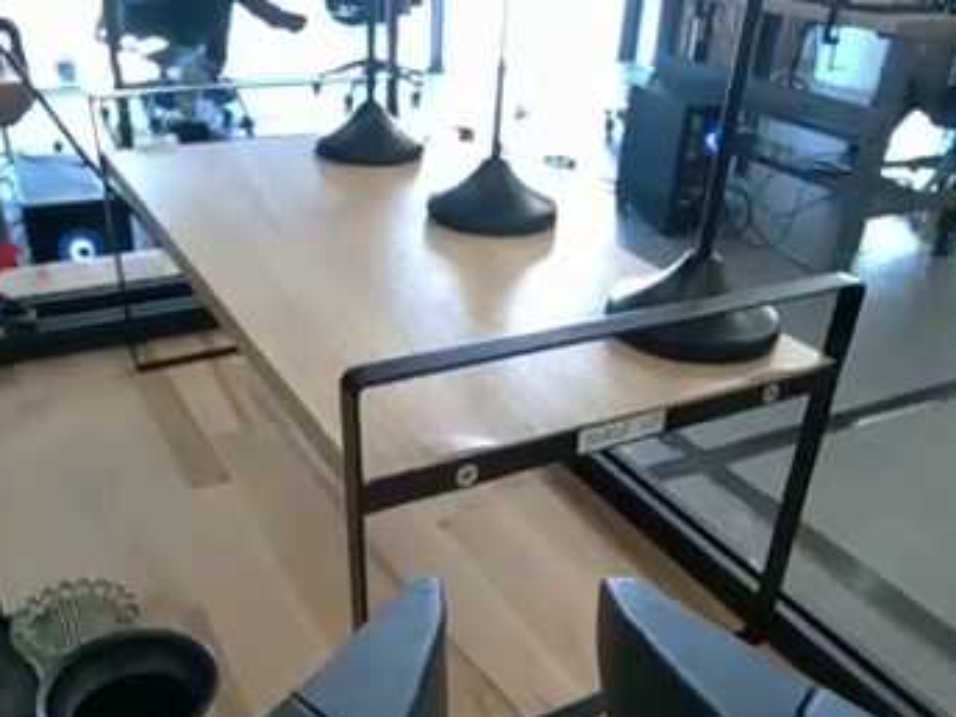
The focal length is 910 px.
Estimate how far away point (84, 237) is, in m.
2.08
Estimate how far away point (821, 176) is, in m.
3.28
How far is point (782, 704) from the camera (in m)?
0.07
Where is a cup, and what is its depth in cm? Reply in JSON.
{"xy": [129, 690], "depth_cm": 17.6}
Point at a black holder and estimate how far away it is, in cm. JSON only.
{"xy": [493, 204], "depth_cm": 45.4}
